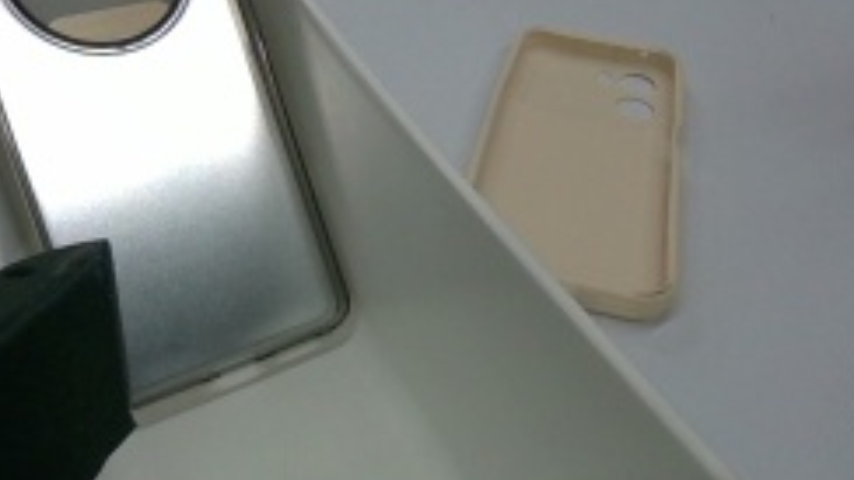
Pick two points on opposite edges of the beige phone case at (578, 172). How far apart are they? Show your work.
Real size ~ 8.7 cm
Opposite edges: (474, 170), (676, 175)
Size in pixels = sqrt((676 - 474)**2 + (175 - 170)**2) = 202 px
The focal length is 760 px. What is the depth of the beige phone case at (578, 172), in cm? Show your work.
Depth = focal length * real size / size in pixels = 760 * 8.7 / 202 = 32.7 cm
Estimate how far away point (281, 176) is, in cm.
24.1
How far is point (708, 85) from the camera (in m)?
0.378
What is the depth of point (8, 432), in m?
0.068
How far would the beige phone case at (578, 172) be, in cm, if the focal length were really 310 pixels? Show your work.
Depth = focal length * real size / size in pixels = 310 * 8.7 / 202 = 13.4 cm
